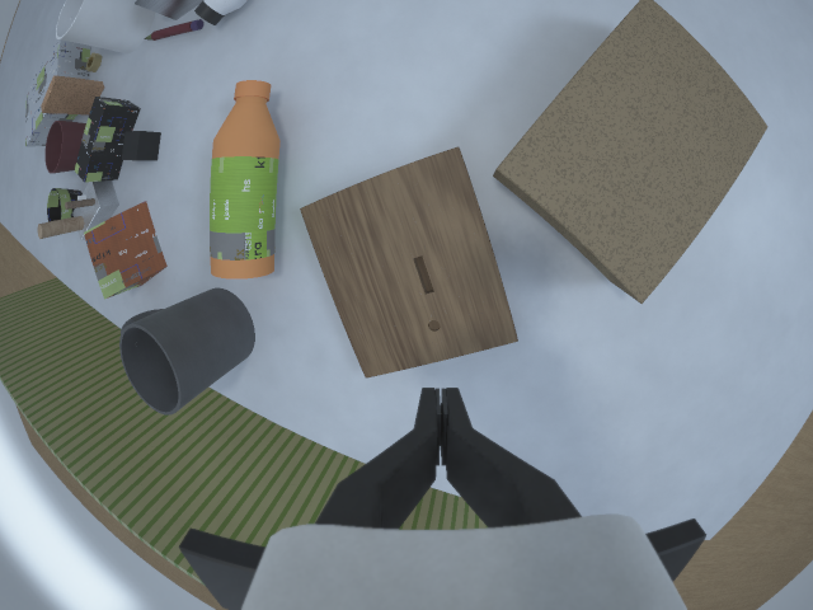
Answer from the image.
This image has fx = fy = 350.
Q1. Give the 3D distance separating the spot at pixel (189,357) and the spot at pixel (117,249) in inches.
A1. Around 7.8 inches.

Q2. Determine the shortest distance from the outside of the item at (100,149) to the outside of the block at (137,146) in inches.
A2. Around 1.1 inches.

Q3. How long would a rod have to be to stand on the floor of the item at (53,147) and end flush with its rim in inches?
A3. Around 2.2 inches.

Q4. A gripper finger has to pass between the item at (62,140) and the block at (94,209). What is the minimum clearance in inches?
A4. Around 2.0 inches.

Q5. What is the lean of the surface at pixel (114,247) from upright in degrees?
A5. Around 47 deg.

